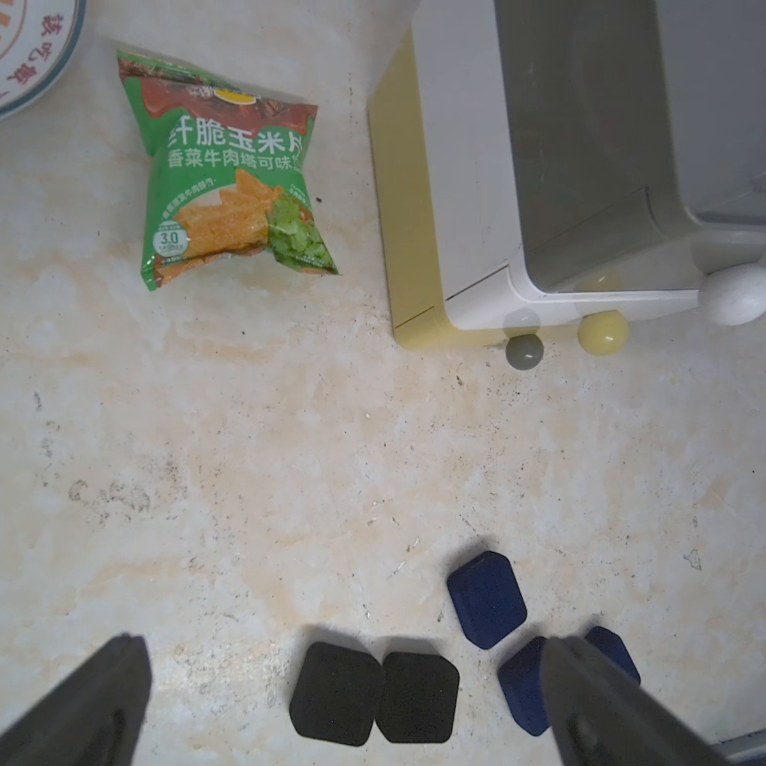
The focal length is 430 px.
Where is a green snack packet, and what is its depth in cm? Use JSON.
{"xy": [226, 142], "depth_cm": 25.8}
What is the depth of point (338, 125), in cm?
33.8
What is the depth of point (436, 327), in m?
0.289
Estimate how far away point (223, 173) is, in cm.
25.5
